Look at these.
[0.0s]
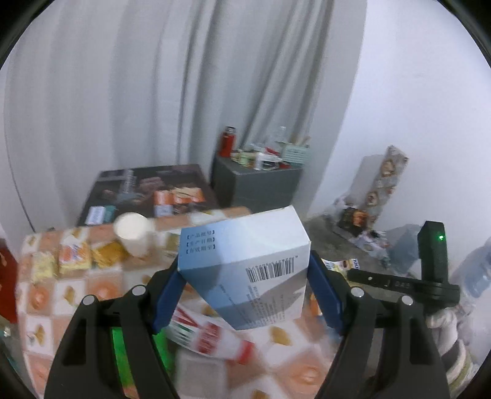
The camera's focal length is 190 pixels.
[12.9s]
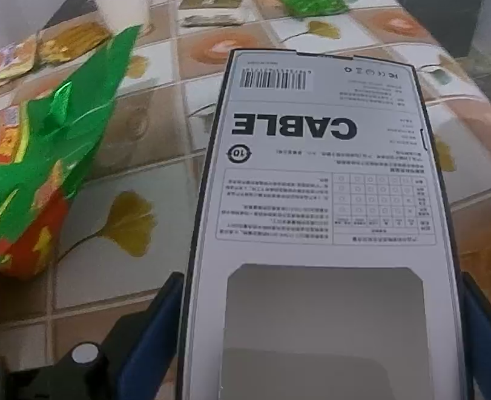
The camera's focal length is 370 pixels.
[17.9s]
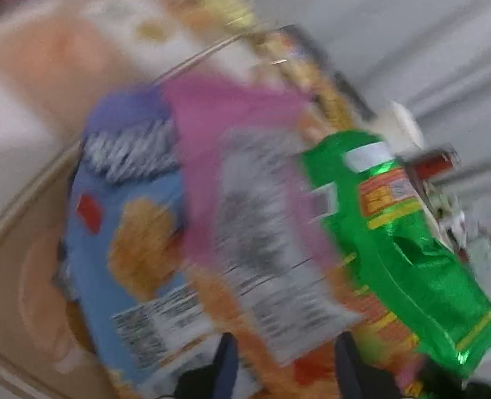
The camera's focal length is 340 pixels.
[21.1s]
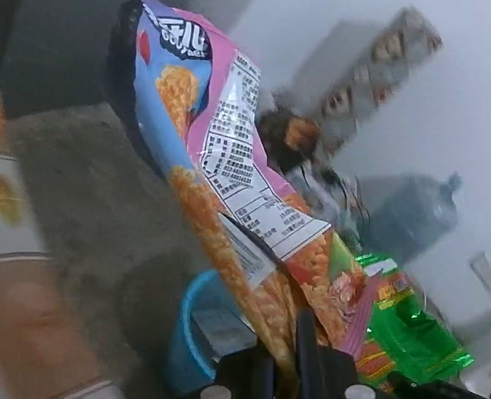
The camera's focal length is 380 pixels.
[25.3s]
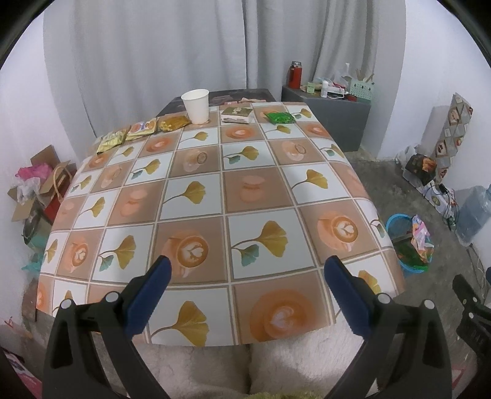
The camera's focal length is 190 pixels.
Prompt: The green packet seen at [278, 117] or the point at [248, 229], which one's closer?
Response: the point at [248, 229]

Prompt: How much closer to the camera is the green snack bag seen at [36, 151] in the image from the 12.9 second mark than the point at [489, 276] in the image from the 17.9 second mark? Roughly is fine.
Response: 973 mm

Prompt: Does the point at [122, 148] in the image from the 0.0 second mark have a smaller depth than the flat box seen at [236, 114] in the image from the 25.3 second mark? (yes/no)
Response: no

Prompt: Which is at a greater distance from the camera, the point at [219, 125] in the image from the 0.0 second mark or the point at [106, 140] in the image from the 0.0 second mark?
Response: the point at [219, 125] in the image from the 0.0 second mark

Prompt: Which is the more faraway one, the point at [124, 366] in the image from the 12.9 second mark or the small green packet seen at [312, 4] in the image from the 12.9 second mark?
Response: the small green packet seen at [312, 4] in the image from the 12.9 second mark

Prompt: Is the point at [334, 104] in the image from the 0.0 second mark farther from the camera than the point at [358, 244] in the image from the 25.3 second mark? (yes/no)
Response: yes

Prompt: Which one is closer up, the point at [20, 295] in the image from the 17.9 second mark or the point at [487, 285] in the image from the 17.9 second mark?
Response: the point at [20, 295] in the image from the 17.9 second mark

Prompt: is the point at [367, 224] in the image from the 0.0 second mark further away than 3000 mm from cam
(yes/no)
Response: no

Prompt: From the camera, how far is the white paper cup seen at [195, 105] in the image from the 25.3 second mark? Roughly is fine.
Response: 412 mm

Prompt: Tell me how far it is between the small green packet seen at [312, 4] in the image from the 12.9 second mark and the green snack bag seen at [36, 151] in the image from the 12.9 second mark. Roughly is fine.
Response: 306 mm

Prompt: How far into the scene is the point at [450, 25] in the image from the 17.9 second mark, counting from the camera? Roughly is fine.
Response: 854 mm

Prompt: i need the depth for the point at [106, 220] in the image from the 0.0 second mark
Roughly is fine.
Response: 509 mm

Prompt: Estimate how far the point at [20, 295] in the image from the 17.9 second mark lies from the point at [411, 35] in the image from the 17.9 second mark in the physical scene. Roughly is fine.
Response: 1216 mm

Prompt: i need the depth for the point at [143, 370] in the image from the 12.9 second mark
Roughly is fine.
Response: 83 mm

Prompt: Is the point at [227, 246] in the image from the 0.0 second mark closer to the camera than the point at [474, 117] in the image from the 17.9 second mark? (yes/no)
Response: yes

